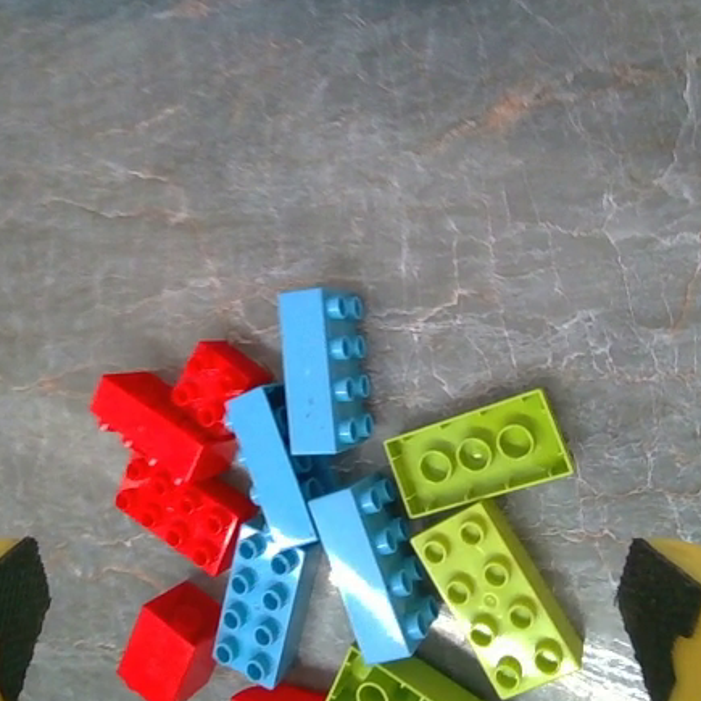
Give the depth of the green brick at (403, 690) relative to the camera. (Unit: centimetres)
24.3cm.
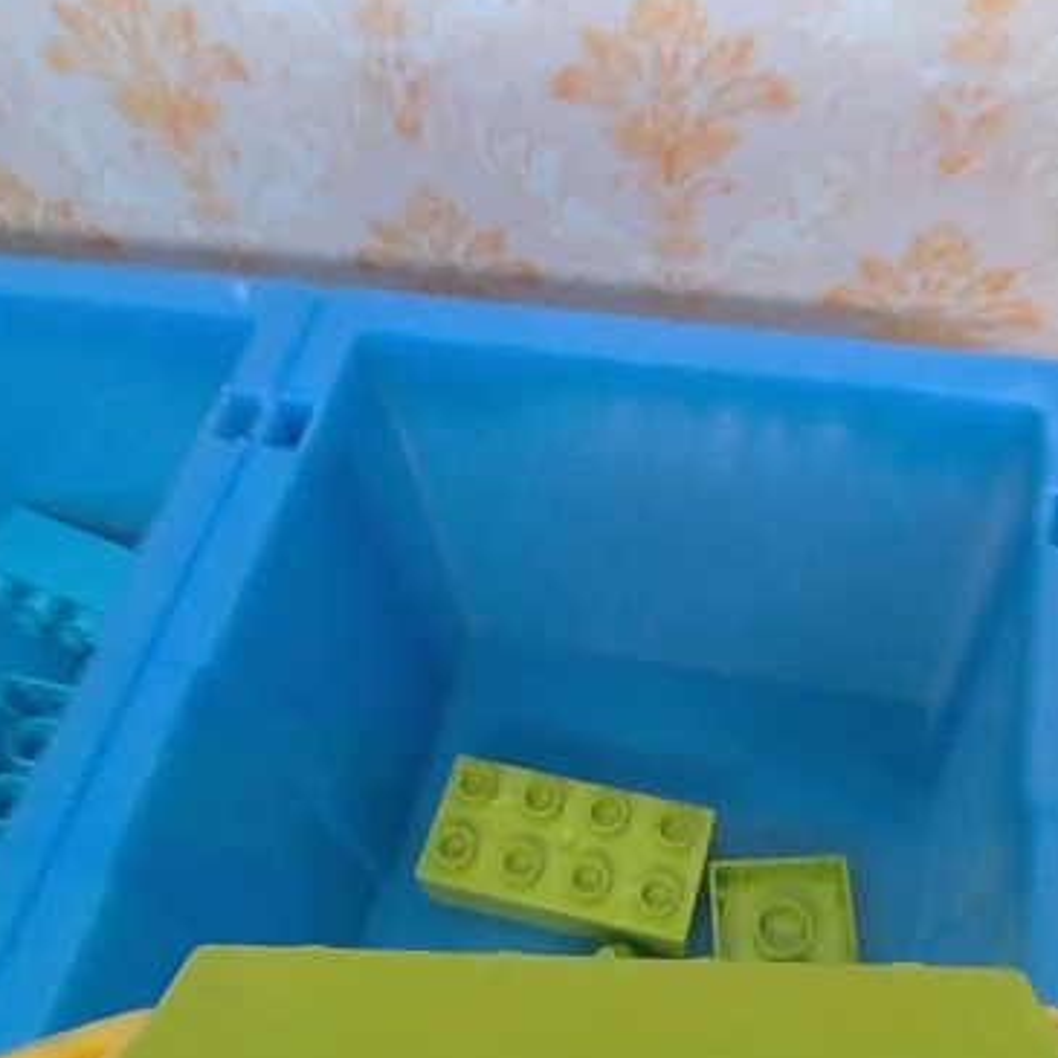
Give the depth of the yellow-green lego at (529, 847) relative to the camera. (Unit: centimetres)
25.9cm.
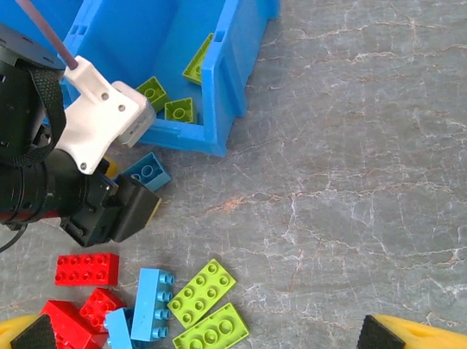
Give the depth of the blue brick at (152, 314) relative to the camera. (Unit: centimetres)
30.0cm.
